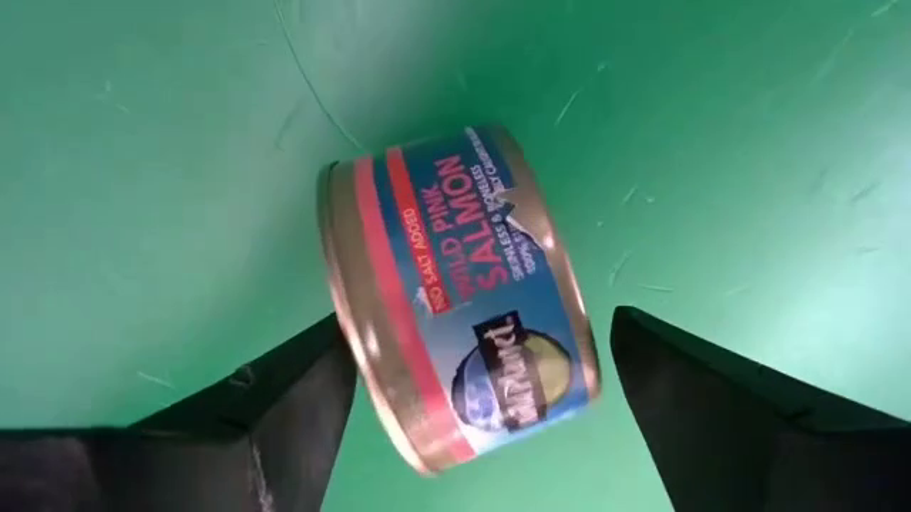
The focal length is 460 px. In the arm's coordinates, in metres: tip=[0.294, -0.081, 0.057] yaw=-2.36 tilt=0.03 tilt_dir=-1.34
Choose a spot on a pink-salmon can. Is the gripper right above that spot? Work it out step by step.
Pink-salmon can: at (456, 290)
Spot straight below the gripper: (497, 332)
Error right in the image ≈ -0.010 m
Error up in the image ≈ 0.018 m
Image right, in the arm's axes = (cos(yaw), sin(yaw)) = (cos(-2.36), sin(-2.36)) = (-0.710, -0.704)
Image up, in the arm's axes = (-sin(yaw), cos(yaw)) = (0.704, -0.710)
Move = error right × image right + error up × image up = -0.010 × (-0.710, -0.704) + 0.018 × (0.704, -0.710) = (0.020, -0.006) m
Target = tip + move = (0.294, -0.081) + (0.020, -0.006) = (0.314, -0.087) m
Distance to move = √(0.020² + (-0.006)²) = 0.021 m
Lined up (within 0.02 m)? 0.021 ≥ 0.02, so no
